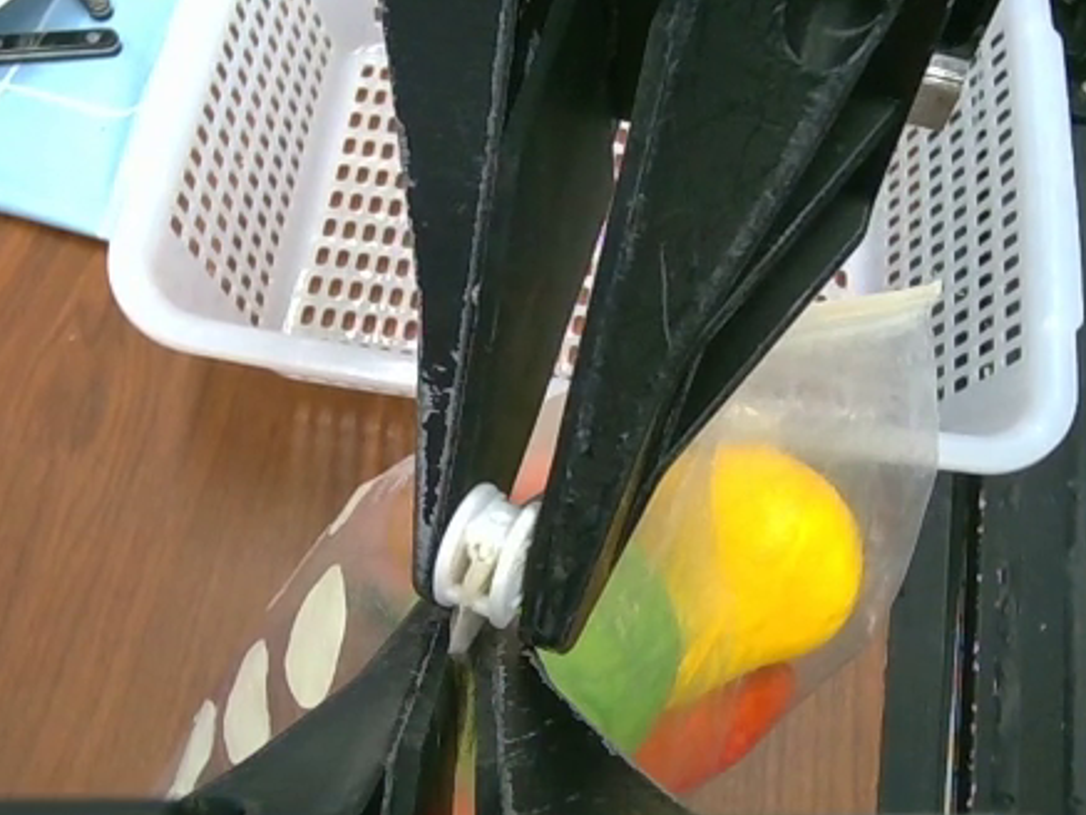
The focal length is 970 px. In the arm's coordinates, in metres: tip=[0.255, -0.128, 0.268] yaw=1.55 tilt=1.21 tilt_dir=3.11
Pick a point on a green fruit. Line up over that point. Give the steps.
Green fruit: pixel (615, 677)
Going straight down, the gripper lands at: (479, 756)
Offset right in the image ≈ 0.032 m
Offset up in the image ≈ 0.004 m
Image right, in the arm's axes = (cos(yaw), sin(yaw)) = (cos(1.55), sin(1.55)) = (0.021, 1.000)
Image up, in the arm's axes = (-sin(yaw), cos(yaw)) = (-1.000, 0.021)
Move = offset right × image right + offset up × image up = 0.032 × (0.021, 1.000) + 0.004 × (-1.000, 0.021) = (-0.003, 0.032) m
Target = tip + move = (0.255, -0.128) + (-0.003, 0.032) = (0.252, -0.096) m
Distance to move = √((-0.003)² + 0.032²) = 0.032 m
Already lined up (within 0.02 m)? 0.032 ≥ 0.02, so no
